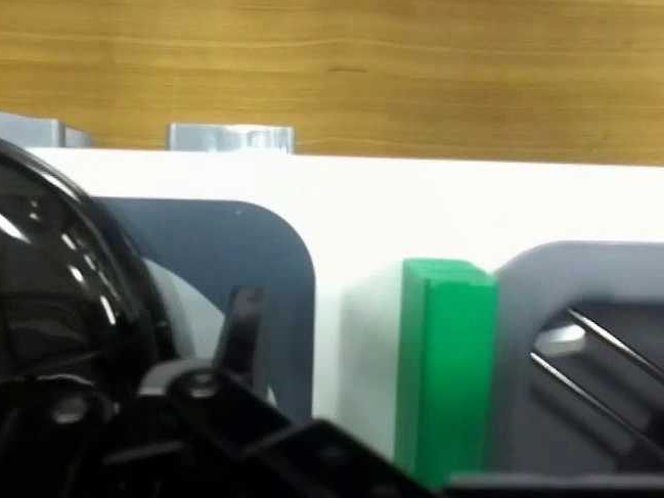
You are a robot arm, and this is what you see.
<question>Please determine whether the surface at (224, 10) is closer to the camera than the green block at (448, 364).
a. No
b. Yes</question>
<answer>a</answer>
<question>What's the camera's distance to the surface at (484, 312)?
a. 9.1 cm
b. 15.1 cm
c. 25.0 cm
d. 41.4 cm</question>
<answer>b</answer>
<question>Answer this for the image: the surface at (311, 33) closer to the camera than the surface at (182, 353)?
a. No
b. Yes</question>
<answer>a</answer>
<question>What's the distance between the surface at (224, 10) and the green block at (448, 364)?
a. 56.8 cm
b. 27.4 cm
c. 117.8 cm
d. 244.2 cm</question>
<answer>a</answer>
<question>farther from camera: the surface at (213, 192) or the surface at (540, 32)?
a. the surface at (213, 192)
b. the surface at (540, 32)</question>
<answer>b</answer>
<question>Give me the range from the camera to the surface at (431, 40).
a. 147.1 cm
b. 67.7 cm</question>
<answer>b</answer>
